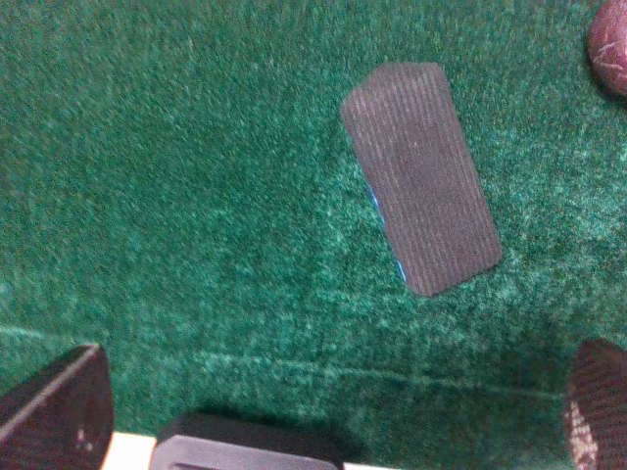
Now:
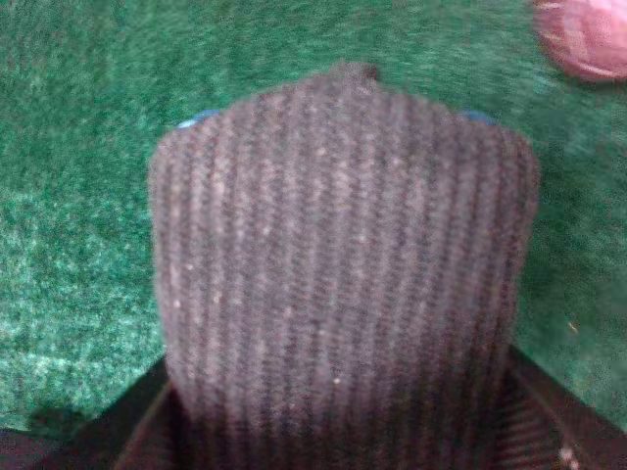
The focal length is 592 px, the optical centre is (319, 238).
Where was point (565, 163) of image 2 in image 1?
out of view
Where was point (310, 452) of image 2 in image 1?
out of view
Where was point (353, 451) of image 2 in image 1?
out of view
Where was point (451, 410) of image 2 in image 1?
out of view
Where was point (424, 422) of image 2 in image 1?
out of view
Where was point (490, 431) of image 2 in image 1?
on the gripper
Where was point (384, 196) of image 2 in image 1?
out of view
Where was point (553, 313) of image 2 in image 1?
out of view
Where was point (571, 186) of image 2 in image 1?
out of view
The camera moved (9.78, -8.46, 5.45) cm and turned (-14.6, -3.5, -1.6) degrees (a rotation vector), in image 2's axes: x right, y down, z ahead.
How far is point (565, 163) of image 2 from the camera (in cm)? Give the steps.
In image 1: out of view, so can't triangulate
Depth ≈ 25.0 cm
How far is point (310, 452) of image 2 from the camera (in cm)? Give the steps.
In image 1: out of view, so can't triangulate
Depth ≈ 9.3 cm
